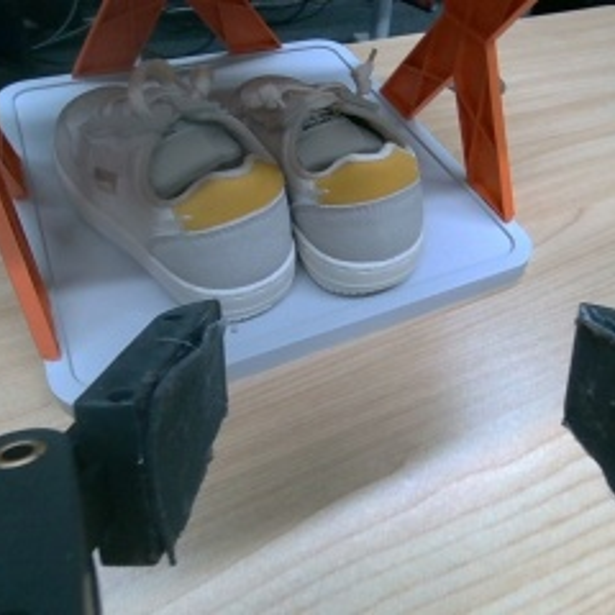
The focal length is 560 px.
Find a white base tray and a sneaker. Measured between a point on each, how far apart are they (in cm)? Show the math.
White base tray: pixel (106, 298), depth ≈ 25.2 cm
Sneaker: pixel (172, 178), depth ≈ 22.1 cm
Gap across the image ≈ 6.2 cm
Depth gap = 25.2 - 22.1 = 3.1 cm
Straight-line distance = sqrt(gap across the image^2 + depth gap^2) = sqrt(6.2^2 + 3.1^2) = 6.9 cm
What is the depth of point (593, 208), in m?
0.338
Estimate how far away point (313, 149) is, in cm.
24.1
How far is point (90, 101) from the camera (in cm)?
26.3
